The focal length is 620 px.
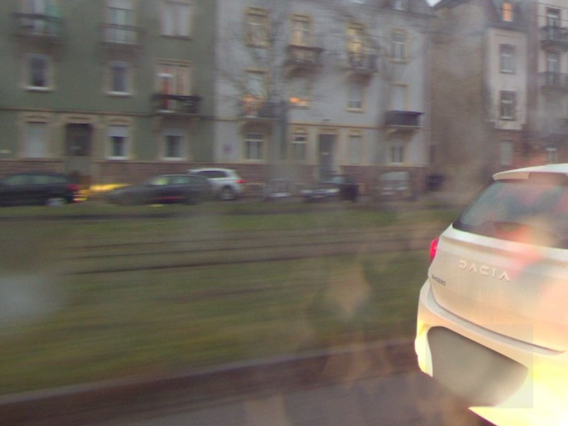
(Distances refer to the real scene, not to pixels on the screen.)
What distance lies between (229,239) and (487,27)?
38.6 meters

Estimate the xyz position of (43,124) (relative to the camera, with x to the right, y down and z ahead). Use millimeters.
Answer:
(-12154, -4505, 35187)

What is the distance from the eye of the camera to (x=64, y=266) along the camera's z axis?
868 cm

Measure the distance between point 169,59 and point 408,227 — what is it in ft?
118

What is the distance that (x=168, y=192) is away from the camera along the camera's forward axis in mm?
28778

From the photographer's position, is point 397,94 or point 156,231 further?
point 397,94

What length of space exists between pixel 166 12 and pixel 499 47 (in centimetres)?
2381

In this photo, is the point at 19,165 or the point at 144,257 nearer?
the point at 144,257

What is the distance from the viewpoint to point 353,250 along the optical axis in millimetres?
9070

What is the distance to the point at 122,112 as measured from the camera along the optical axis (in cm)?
3610

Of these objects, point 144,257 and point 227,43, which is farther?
point 227,43

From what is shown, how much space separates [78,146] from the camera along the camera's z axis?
37.2m

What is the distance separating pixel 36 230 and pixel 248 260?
22.0 feet

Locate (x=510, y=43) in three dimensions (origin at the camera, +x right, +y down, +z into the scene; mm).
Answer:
(17064, -12283, 44213)

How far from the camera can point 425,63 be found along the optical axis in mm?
41748

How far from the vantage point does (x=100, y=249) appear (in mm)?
10296

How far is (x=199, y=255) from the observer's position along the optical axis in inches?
361

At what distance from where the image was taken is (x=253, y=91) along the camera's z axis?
3091 cm

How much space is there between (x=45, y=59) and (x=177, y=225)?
80.3ft

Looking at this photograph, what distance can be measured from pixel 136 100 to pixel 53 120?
13.6 feet

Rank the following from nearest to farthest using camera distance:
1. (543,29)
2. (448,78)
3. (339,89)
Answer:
1. (339,89)
2. (543,29)
3. (448,78)

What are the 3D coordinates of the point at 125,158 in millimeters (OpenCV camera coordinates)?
(-8388, -2917, 36241)

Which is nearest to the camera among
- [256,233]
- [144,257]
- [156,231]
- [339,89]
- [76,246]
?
[144,257]
